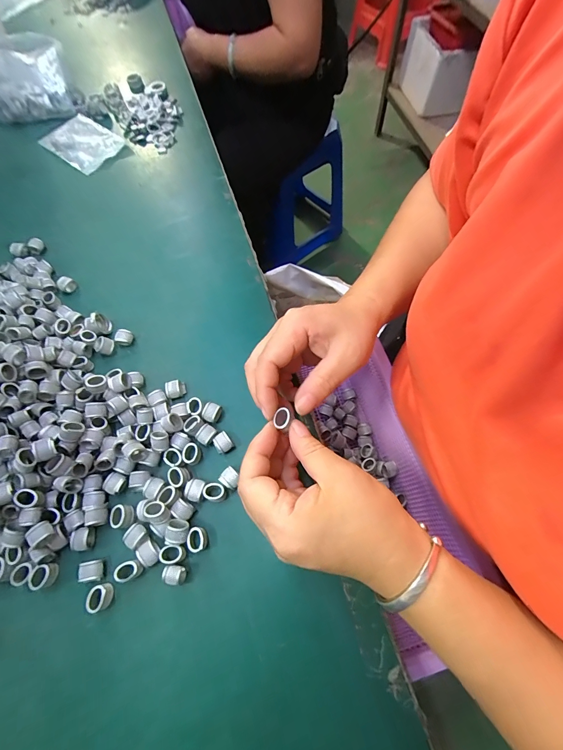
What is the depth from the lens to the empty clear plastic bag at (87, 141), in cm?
46.3
